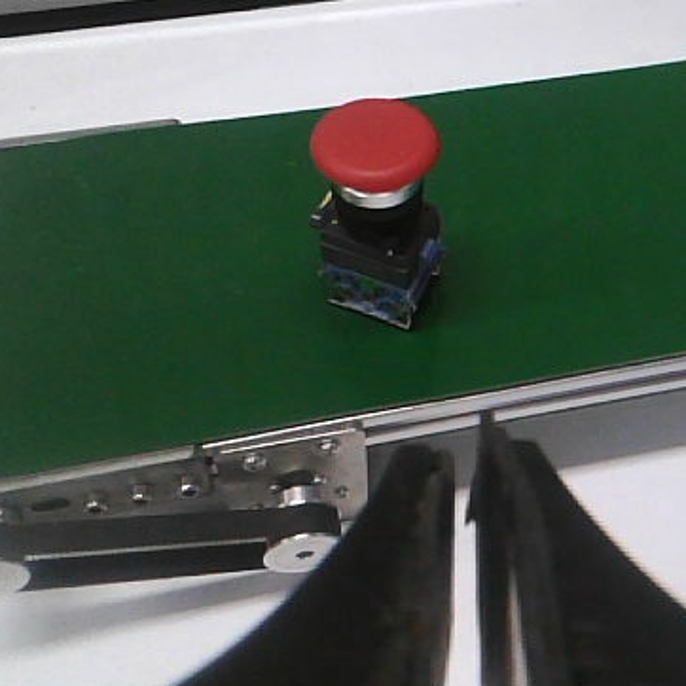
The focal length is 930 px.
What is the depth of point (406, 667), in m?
0.07
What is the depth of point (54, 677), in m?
0.32
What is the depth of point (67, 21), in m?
0.54
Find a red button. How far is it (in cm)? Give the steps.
Position in the image: (370, 144)
Opposite edges: (311, 145), (440, 145)
Apparent size = 440 - 311 = 129 px
Physical size ≈ 3.8 cm
Depth = focal length × physical size / apparent size = 930 × 3.8 / 129 = 27.4 cm
